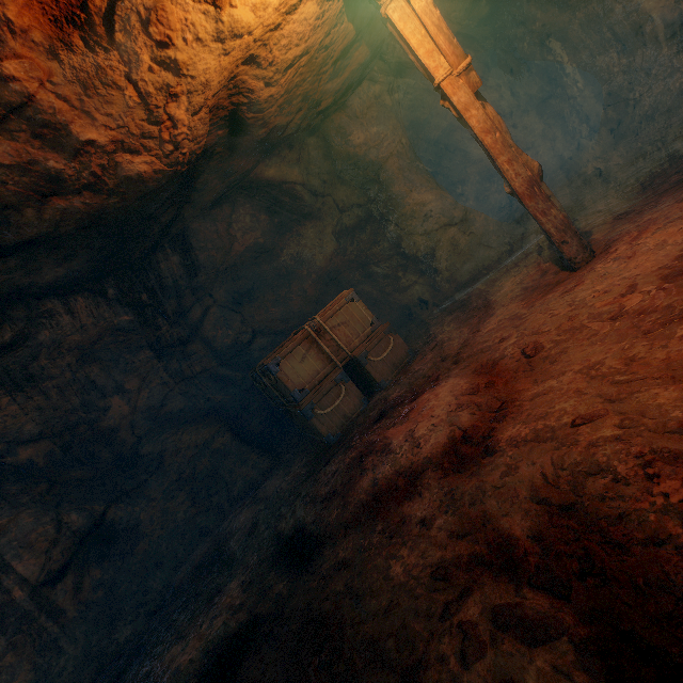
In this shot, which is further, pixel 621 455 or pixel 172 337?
pixel 172 337

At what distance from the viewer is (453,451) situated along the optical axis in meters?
3.10

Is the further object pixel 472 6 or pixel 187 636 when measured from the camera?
pixel 472 6

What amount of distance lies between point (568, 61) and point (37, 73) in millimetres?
12554

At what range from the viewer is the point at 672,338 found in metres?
2.33

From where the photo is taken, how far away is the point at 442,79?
4.04 m

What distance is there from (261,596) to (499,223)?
28.5 ft

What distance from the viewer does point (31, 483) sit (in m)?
5.74

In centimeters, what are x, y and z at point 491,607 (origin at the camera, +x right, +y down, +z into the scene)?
(74, 132, 170)

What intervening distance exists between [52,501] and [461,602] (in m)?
6.78

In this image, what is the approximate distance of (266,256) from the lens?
930 cm

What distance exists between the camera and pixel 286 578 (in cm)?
331

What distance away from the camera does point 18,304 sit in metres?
5.59

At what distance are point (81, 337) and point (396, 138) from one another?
315 inches

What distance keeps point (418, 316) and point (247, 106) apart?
5.70 m

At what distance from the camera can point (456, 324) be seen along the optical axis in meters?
6.08

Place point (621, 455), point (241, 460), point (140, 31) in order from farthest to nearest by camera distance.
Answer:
point (241, 460), point (140, 31), point (621, 455)

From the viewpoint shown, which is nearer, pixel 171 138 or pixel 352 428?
pixel 171 138

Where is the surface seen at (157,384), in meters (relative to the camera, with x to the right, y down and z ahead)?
(-4.37, 1.03, 8.11)

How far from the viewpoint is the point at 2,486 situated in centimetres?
543

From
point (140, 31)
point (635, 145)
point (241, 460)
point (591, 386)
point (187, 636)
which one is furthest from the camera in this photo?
point (635, 145)

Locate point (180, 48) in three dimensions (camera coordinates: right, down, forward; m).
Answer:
(-1.58, -2.88, 3.35)

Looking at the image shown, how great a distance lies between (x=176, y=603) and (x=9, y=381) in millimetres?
4579
